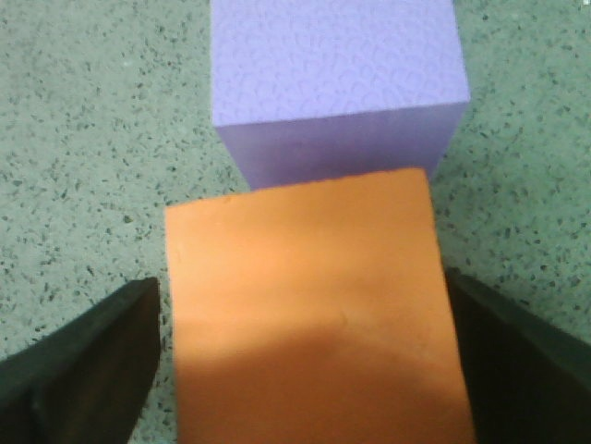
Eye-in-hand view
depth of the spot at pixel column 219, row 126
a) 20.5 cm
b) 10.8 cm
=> b)
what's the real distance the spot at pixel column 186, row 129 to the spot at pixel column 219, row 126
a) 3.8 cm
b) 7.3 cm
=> b)
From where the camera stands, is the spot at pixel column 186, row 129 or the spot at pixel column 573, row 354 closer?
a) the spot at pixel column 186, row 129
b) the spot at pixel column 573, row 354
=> b)
